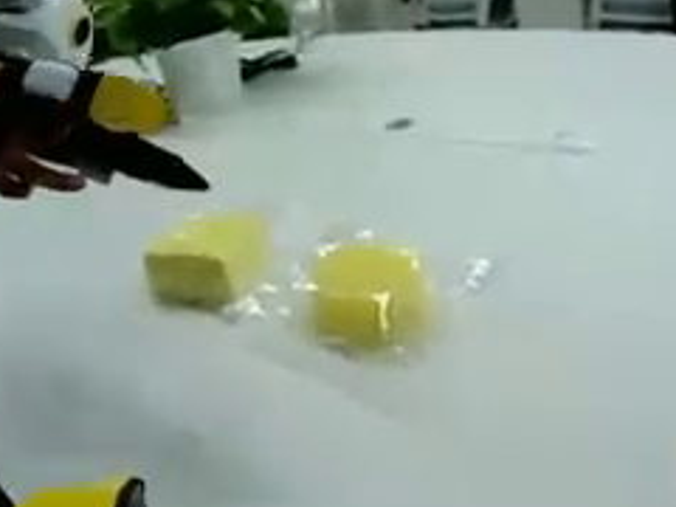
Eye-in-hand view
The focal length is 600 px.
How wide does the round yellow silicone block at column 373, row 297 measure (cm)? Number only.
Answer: 7.6
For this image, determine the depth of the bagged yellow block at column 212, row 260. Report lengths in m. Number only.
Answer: 0.428
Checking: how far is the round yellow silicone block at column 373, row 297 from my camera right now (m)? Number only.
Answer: 0.361
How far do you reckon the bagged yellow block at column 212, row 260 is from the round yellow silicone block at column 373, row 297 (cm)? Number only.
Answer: 14.4
